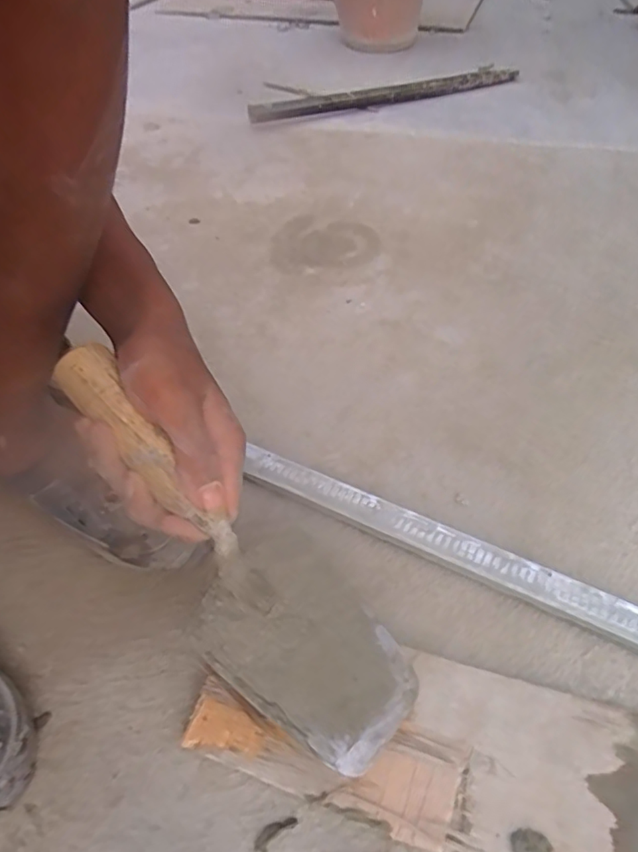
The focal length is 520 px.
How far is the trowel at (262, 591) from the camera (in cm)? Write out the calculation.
Opposite edges: (53, 377), (407, 717)
Physical span ≈ 28.8 cm
Span in the image = √((407 - 53)² + (717 - 377)²) = 491 px
Distance = focal length × physical span / span in the image = 520 × 28.8 / 491 = 30.5 cm
